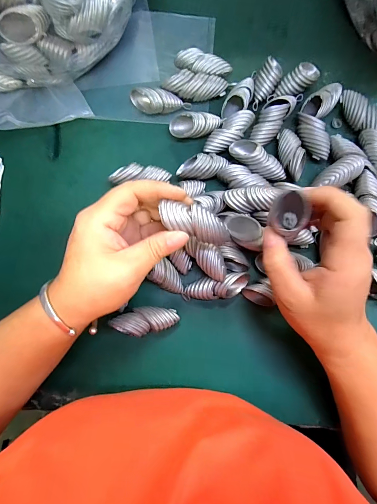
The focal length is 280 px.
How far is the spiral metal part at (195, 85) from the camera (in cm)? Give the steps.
Edges: (165, 81), (225, 93)
True span ≈ 7.0 cm
Span in pixels = √((225 - 165)² + (93 - 81)²) = 61 px
Depth = focal length · true span / span in pixels = 280 · 7.0 / 61 = 32.1 cm
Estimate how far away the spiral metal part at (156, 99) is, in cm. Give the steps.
Edges: (132, 103), (190, 103)
True span ≈ 6.7 cm
Span in pixels = 190 - 132 = 58 px
Depth = focal length · true span / span in pixels = 280 · 6.7 / 58 = 32.3 cm
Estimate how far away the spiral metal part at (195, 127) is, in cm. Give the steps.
Edges: (169, 125), (220, 125)
True span ≈ 5.9 cm
Span in pixels = 220 - 169 = 51 px
Depth = focal length · true span / span in pixels = 280 · 5.9 / 51 = 32.4 cm
